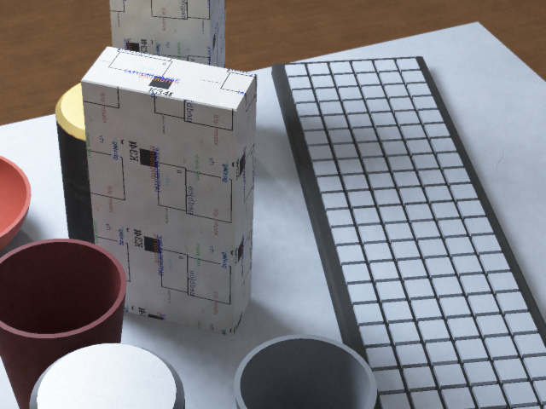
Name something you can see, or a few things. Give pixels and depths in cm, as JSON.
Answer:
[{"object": "box", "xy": [174, 183], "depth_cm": 66.6}]

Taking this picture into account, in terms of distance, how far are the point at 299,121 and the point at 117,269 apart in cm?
29.8

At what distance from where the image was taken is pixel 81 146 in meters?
0.72

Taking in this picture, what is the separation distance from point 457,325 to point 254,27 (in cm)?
167.0

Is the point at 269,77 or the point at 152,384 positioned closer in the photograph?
the point at 152,384

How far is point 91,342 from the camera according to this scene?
60.8 centimetres

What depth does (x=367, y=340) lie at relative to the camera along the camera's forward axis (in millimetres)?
711

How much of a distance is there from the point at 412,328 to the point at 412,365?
0.099ft

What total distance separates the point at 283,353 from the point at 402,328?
14.5 cm

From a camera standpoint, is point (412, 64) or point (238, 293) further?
point (412, 64)

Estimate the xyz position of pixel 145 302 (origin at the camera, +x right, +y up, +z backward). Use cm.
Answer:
(-8.2, -6.3, -73.6)

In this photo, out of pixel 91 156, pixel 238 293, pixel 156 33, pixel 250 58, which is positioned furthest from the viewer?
pixel 250 58

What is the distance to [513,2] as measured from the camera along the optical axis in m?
2.44

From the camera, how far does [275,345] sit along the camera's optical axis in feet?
1.94

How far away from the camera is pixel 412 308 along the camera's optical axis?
738mm

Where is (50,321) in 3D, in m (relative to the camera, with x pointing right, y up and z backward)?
(-0.131, -0.069, -0.679)

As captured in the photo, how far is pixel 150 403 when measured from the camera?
1.791 feet

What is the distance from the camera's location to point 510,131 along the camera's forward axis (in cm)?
91.8
